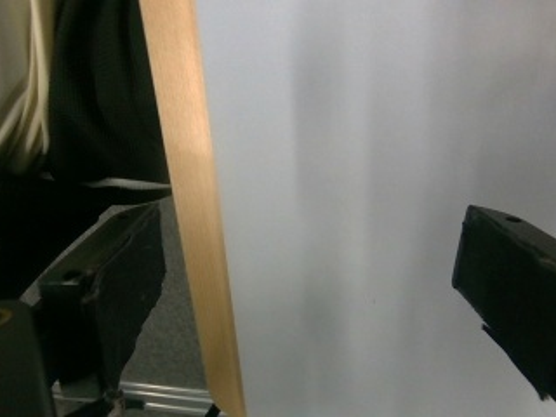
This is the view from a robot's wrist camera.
Query: Estimate, in the real 3D scene, the distance from pixel 301,284 to pixel 271,221.
(A) 39 mm
(B) 106 mm
(C) 64 mm
(D) 23 mm
Result: A
Query: what's the real distance pixel 165,376 to pixel 42,98
(A) 636 mm
(B) 394 mm
(C) 1028 mm
(D) 244 mm
Result: C
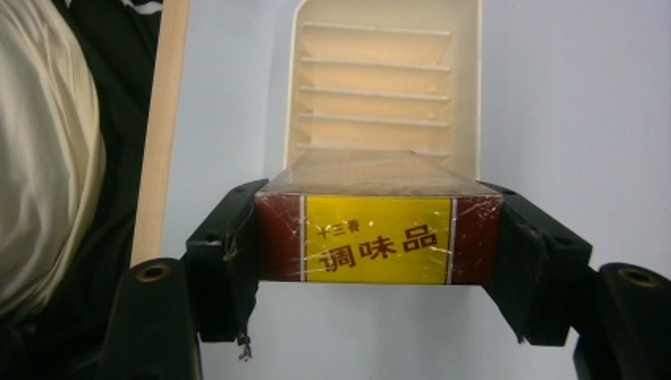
Query: Estimate, in the real 3D scene, the distance from pixel 486,151 to pixel 393,34.
(A) 148 mm
(B) 18 mm
(C) 74 mm
(D) 37 mm
Result: A
Query: what's the real distance pixel 333,103 to pixel 575,219
(A) 521 mm
(B) 137 mm
(C) 267 mm
(D) 1017 mm
Result: C
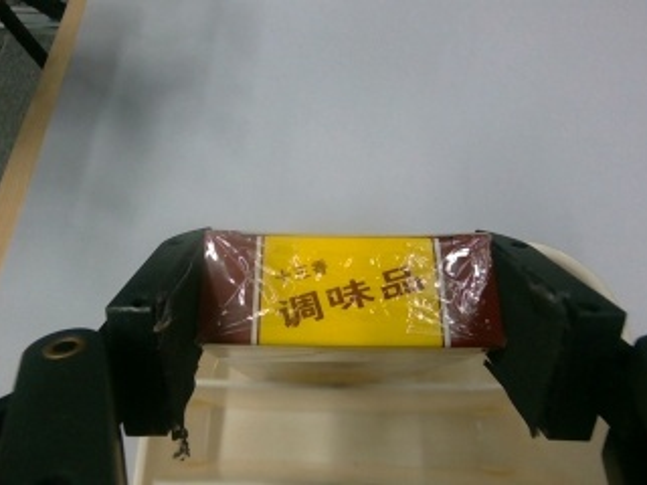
Query: Estimate, in the real 3D scene, the distance from pixel 221,241 to pixel 350,411.
(A) 37 mm
(B) 151 mm
(C) 75 mm
(D) 304 mm
Result: B
Query: what's the real distance pixel 102,150 to pixel 126,192
(A) 16 mm
(B) 36 mm
Result: B
